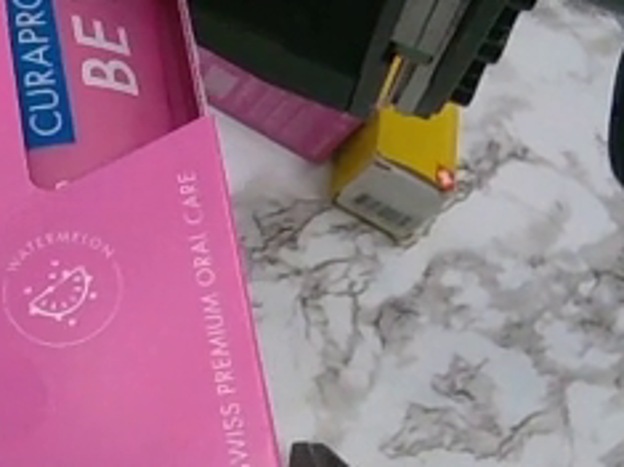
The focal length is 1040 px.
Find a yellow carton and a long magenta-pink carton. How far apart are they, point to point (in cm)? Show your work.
Yellow carton: at (394, 171), depth ≈ 38.3 cm
Long magenta-pink carton: at (128, 449), depth ≈ 12.3 cm
Difference across the image ≈ 11.5 cm
Depth difference = 38.3 - 12.3 = 26.0 cm
Distance = √(difference across the image² + depth difference²) = √(11.5² + 26.0²) = 28.4 cm
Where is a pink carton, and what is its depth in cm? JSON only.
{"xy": [301, 123], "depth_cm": 39.4}
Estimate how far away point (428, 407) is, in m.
0.385
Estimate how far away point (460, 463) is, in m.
0.381
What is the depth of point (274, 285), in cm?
37.2
